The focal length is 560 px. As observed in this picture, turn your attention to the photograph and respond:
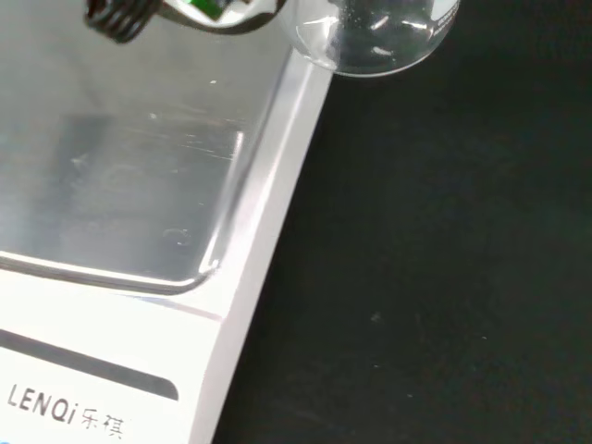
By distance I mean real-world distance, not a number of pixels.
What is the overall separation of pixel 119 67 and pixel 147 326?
0.542 ft

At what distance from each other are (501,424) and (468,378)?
2.1 centimetres

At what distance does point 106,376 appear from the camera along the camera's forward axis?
19.2cm

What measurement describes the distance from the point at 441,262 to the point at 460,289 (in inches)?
0.59

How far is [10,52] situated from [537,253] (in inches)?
11.43

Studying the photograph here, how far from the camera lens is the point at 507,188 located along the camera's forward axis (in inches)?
10.89

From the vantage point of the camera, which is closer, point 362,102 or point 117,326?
point 117,326

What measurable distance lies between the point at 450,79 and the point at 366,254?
0.113 meters

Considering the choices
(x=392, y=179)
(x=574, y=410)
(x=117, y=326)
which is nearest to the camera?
(x=117, y=326)

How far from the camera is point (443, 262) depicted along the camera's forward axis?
26.0 cm

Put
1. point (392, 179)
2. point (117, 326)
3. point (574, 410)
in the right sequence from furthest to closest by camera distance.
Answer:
1. point (392, 179)
2. point (574, 410)
3. point (117, 326)

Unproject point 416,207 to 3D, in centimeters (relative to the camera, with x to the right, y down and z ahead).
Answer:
(5.7, -0.7, 27.2)

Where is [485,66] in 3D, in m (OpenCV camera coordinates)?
(0.101, -0.085, 0.309)

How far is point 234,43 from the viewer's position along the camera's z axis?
305mm

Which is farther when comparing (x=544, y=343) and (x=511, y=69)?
(x=511, y=69)

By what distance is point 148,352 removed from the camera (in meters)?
0.192

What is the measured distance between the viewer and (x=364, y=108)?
29.7 centimetres

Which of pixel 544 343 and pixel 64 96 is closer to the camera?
pixel 544 343

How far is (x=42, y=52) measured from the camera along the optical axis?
0.308 m

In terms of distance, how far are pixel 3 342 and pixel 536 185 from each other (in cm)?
24.0

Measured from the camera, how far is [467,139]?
289 mm

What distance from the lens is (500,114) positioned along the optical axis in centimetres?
29.6

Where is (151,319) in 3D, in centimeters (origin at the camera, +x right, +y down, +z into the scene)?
(-5.1, 3.3, 19.6)
